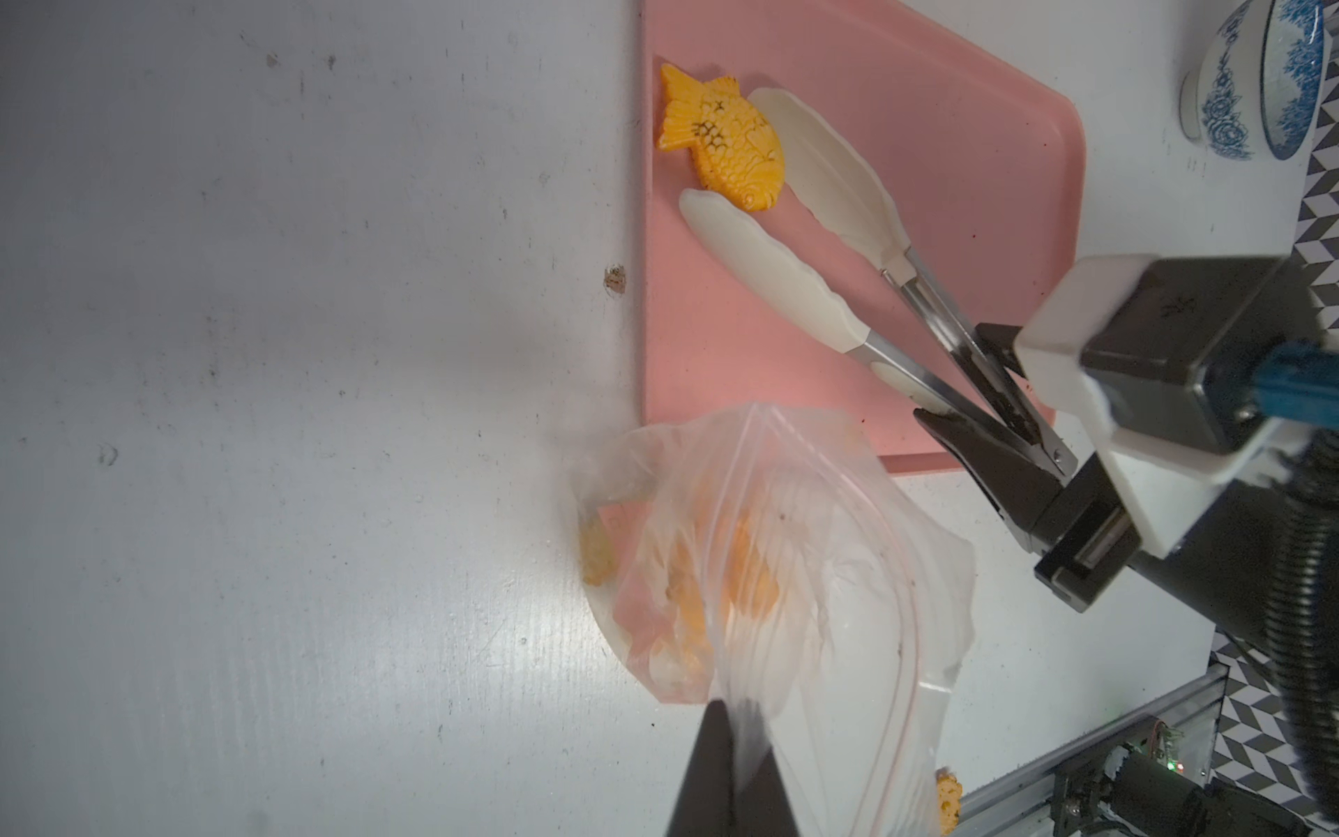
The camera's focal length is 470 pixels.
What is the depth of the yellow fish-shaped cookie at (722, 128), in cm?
20.9
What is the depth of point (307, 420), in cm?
16.3
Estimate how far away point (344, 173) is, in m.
0.160
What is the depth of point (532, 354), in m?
0.193
